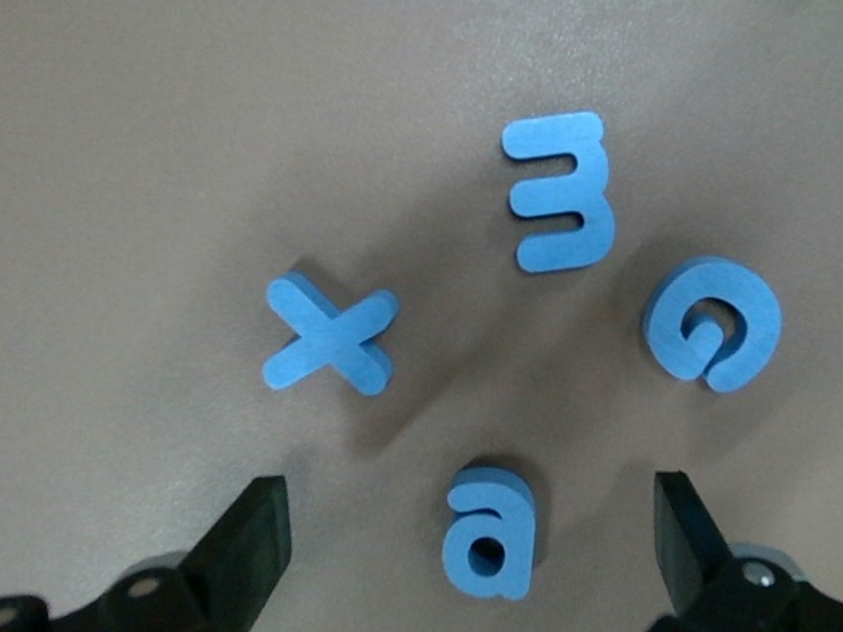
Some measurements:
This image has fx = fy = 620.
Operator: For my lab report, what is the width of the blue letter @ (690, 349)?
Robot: The blue letter @ (690, 349): about 3.2 centimeters.
